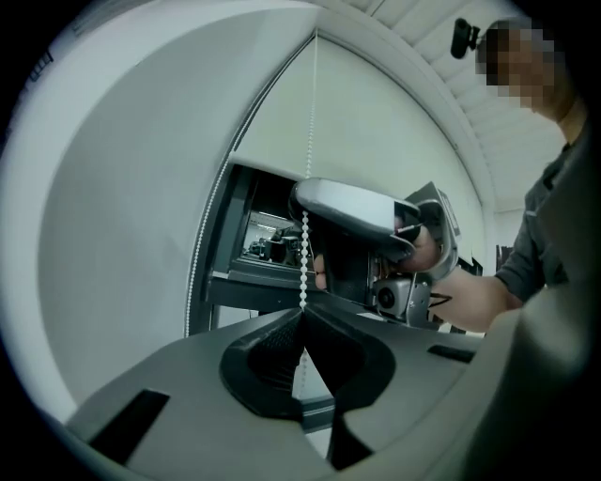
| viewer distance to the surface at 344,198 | 0.093m |
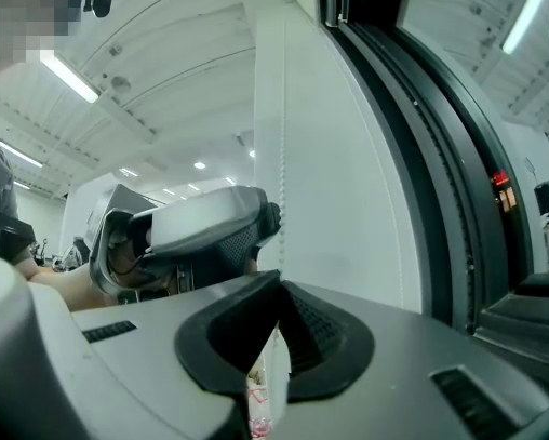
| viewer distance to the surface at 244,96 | 1.484m |
